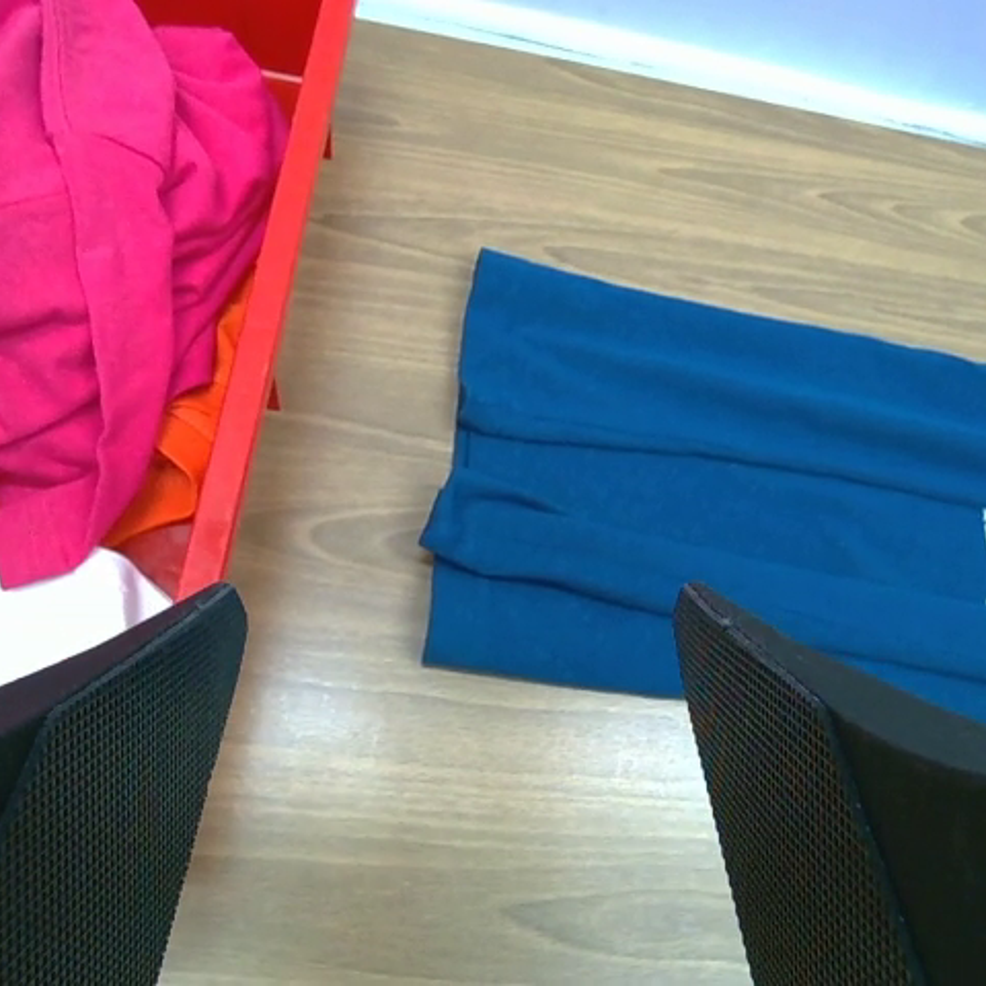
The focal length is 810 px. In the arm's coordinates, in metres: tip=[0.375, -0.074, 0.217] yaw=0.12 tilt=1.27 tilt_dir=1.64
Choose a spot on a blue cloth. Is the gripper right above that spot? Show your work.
Blue cloth: pixel (923, 512)
Spot straight below the gripper: (393, 732)
Gap right in the picture ≈ 0.259 m
Gap up in the picture ≈ 0.110 m
Picture right, in the arm's axes = (cos(yaw), sin(yaw)) = (cos(0.12), sin(0.12)) = (0.993, 0.120)
Picture up, in the arm's axes = (-sin(yaw), cos(yaw)) = (-0.120, 0.993)
Move = gap right × picture right + gap up × picture up = 0.259 × (0.993, 0.120) + 0.110 × (-0.120, 0.993) = (0.244, 0.140) m
New position = tip + move = (0.375, -0.074) + (0.244, 0.140) = (0.619, 0.066) m
Length of the move = √(0.244² + 0.140²) = 0.281 m
Lined up (within 0.02 m)? 0.281 ≥ 0.02, so no
